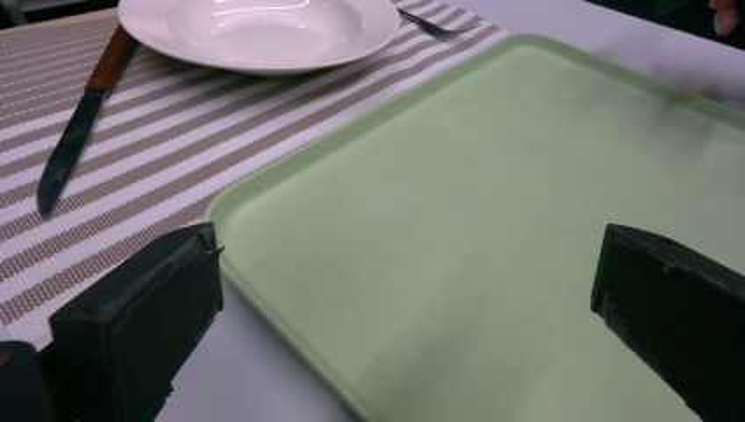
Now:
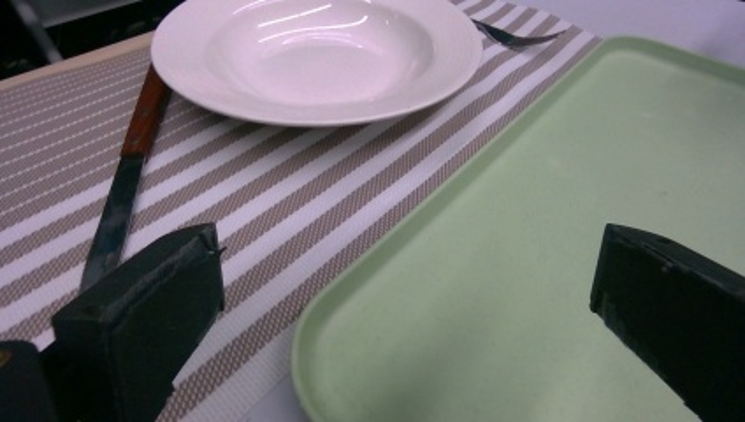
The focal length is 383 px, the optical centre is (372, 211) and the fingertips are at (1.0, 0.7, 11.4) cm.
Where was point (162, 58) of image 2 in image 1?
[127, 7]
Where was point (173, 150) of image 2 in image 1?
[132, 91]
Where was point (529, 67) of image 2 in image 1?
[448, 53]
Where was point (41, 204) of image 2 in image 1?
[12, 121]
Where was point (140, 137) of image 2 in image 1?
[103, 77]
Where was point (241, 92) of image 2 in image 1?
[194, 46]
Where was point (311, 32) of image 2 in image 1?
[262, 11]
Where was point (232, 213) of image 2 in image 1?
[177, 137]
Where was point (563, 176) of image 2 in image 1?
[454, 129]
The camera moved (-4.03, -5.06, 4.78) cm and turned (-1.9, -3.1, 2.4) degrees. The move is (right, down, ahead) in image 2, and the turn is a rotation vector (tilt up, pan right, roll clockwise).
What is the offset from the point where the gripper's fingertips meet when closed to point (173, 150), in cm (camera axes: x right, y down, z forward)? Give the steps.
Match in image 1: (132, 91)
Lens distortion: small
With the camera's turn undone = (132, 91) rotated by (1.9, 3.1, -2.4) degrees = (153, 91)
Shift in y = 91 - 150 = -59 px
Pixels from centre = 91 - 211 = -120 px
Depth = (focal length × move down - pixels from centre × move ahead) / shift = (383 × (-5.06) - (-120) × 4.78) / (-59) = (-1937.98 - (-573.6)) / (-59) = -1364.38 / (-59) = 23.1 cm
Right of the camera = (x - centre x) × depth / focal length = (173 - 372) × 23.1 / 383 = -12.0 cm
Down from the camera = (y - centre y) × depth / focal length = (150 - 211) × 23.1 / 383 = -3.7 cm
From the fingertips = (right, down, depth) - fingertips = (-12.0, -3.7, 23.1) - (1.0, 0.7, 11.4) = (-13.0, -4.4, 11.7) cm
Between the fingers? no
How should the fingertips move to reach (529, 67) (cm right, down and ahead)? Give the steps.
Match in image 1: (448, 53)
Lens distortion: small
With the camera's turn undone = (448, 53) rotated by (1.9, 3.1, -2.4) degrees = (464, 32)
Shift in x = 464 - 529 = -65 px
Pixels from centre = 464 - 372 = 92 px
Depth = (focal length × move right - pixels from centre × move ahead) / shift = (383 × (-4.03) - 92 × 4.78) / (-65) = (-1543.49 - 439.76) / (-65) = -1983.25 / (-65) = 30.5 cm
Right of the camera = (x - centre x) × depth / focal length = (529 - 372) × 30.5 / 383 = 12.5 cm
Down from the camera = (y - centre y) × depth / focal length = (67 - 211) × 30.5 / 383 = -11.5 cm
From the fingertips = (right, down, depth) - fingertips = (12.5, -11.5, 30.5) - (1.0, 0.7, 11.4) = (11.5, -12.2, 19.1) cm
Between the fingers? no
